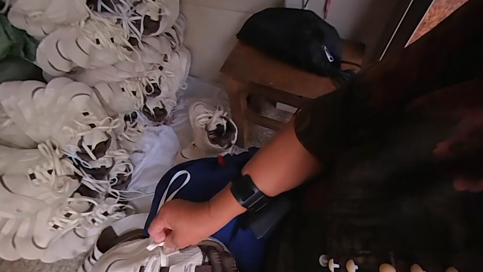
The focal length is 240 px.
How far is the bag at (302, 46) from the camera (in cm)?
62.6
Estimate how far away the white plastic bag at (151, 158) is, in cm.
92.1
